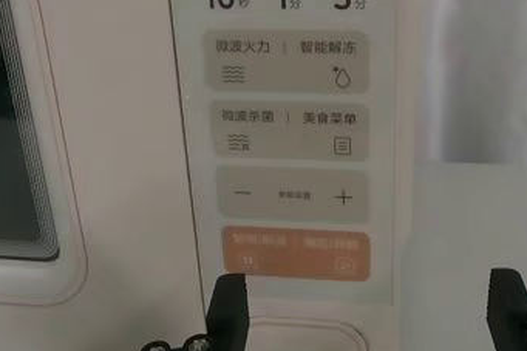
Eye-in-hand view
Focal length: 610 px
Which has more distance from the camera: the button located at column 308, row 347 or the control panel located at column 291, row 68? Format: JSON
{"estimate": "button"}

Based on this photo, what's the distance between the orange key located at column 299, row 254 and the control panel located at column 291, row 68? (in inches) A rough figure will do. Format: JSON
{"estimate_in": 3}

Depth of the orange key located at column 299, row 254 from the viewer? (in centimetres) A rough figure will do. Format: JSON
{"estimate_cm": 24}

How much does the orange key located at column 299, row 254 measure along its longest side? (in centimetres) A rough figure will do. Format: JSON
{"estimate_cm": 6}

